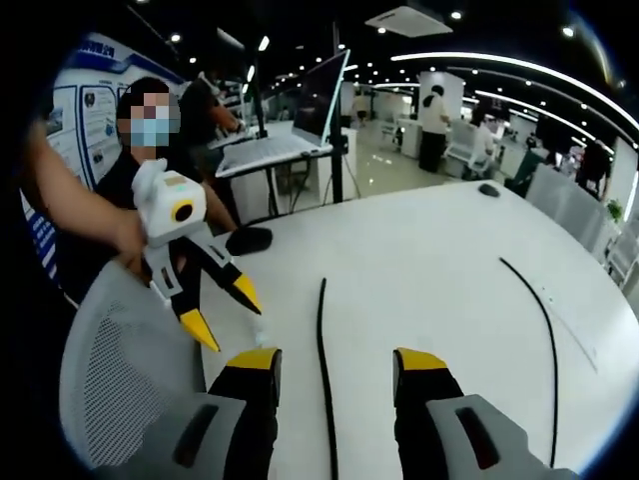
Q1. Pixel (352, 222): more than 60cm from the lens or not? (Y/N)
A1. N

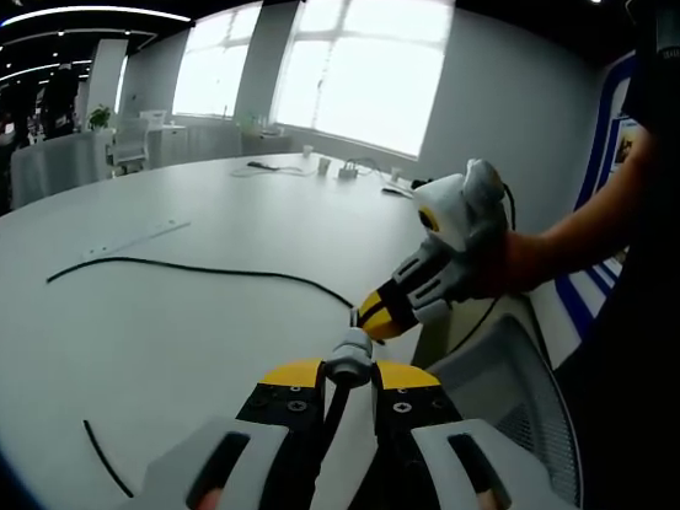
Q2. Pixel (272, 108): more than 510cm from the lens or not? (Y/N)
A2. N

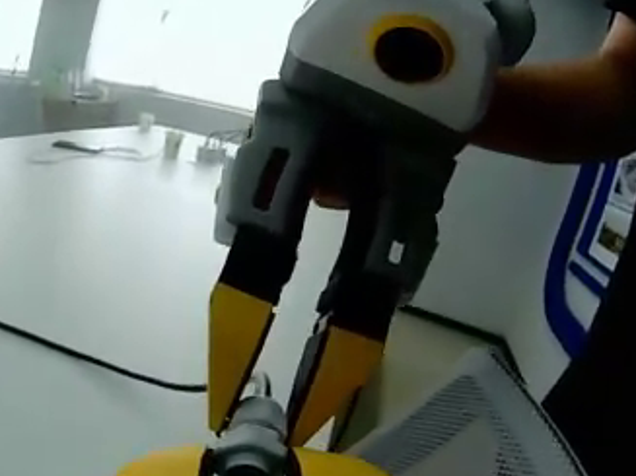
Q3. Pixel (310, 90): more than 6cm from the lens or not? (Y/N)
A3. Y

